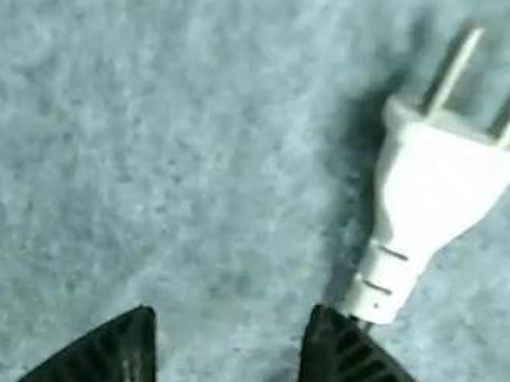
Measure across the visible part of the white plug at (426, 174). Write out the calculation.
Physical size ≈ 2.0 cm
Edge pixels: (378, 164), (503, 192)
Size in pixels = sqrt((503 - 378)^2 + (192 - 164)^2) = 128 px
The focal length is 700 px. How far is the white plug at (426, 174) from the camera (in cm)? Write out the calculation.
Depth = focal length * physical size / size in pixels = 700 * 2.0 / 128 = 10.9 cm
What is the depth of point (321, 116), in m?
0.12
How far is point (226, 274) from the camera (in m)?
0.13
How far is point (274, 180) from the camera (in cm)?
12.4
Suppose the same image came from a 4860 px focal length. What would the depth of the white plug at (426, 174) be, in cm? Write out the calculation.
Depth = focal length * physical size / size in pixels = 4860 * 2.0 / 128 = 75.9 cm
